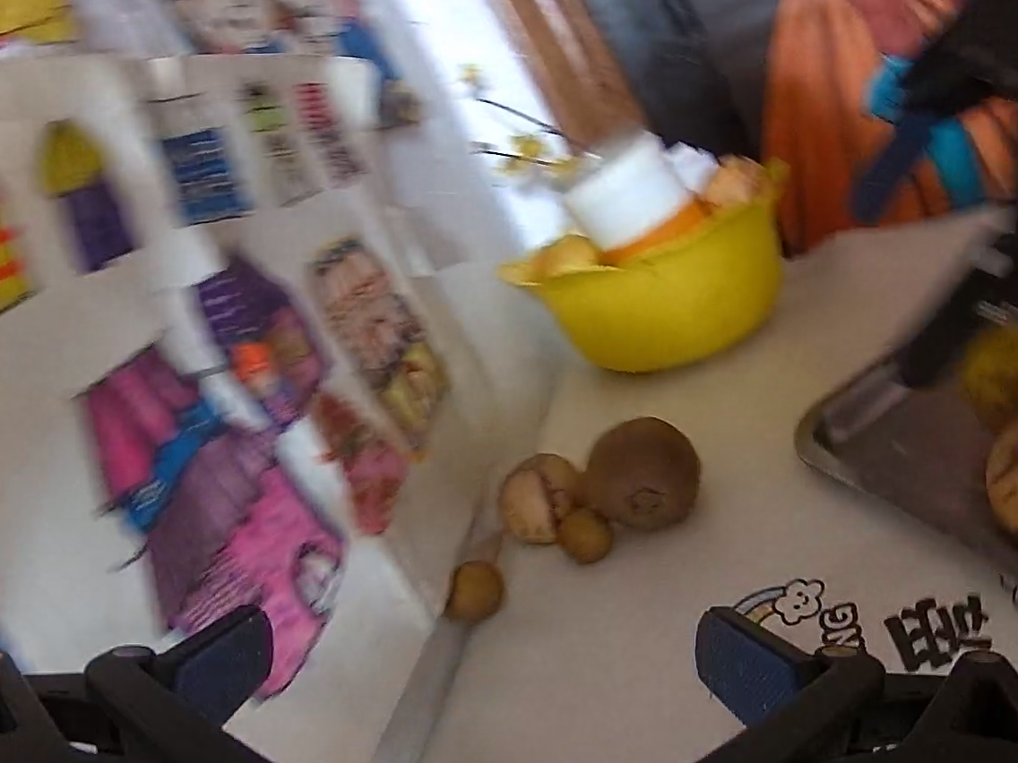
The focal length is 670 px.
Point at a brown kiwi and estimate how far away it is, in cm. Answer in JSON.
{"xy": [644, 470], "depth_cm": 29.3}
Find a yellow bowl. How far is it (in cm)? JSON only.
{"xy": [684, 300], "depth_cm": 39.1}
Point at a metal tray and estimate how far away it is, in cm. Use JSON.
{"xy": [918, 454], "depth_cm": 25.4}
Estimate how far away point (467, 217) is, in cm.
46.5
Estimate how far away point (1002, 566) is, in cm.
17.0
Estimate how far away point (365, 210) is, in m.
0.333
